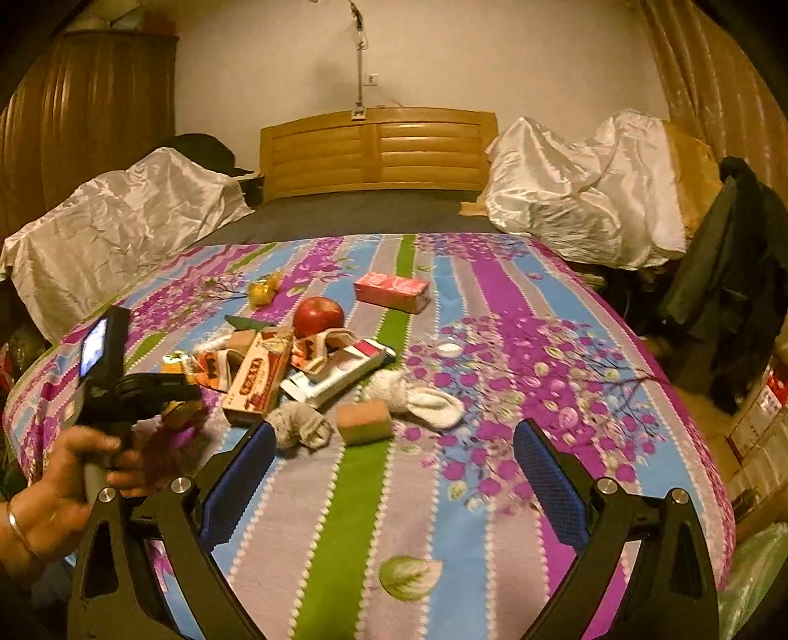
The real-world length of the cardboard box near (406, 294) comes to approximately 14.0 centimetres.
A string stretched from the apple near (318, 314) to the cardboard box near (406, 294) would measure 16.1 centimetres.
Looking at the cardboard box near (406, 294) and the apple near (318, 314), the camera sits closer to the apple.
